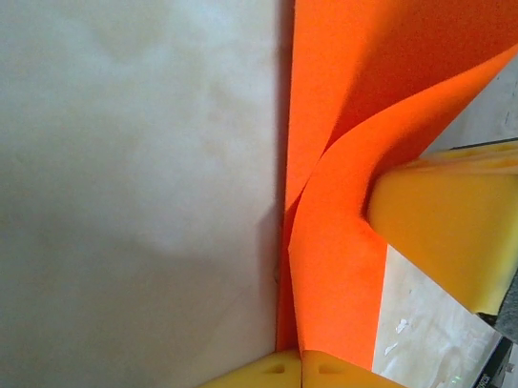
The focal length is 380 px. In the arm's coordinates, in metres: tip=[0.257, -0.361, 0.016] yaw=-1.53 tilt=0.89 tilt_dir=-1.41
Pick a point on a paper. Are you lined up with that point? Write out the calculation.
Paper: pixel (334, 276)
Where the gripper would land if lowered straight down: (293, 364)
Gap right in the picture ≈ 0.013 m
Gap up in the picture ≈ 0.020 m
Picture right, in the arm's axes = (cos(yaw), sin(yaw)) = (cos(-1.53), sin(-1.53)) = (0.041, -0.999)
Picture up, in the arm's axes = (-sin(yaw), cos(yaw)) = (0.999, 0.041)
Move = gap right × picture right + gap up × picture up = 0.013 × (0.041, -0.999) + 0.020 × (0.999, 0.041) = (0.021, -0.012) m
Target = tip + move = (0.257, -0.361) + (0.021, -0.012) = (0.278, -0.373) m
Distance to move = √(0.021² + (-0.012)²) = 0.024 m
Lined up (within 0.02 m)? 0.024 ≥ 0.02, so no
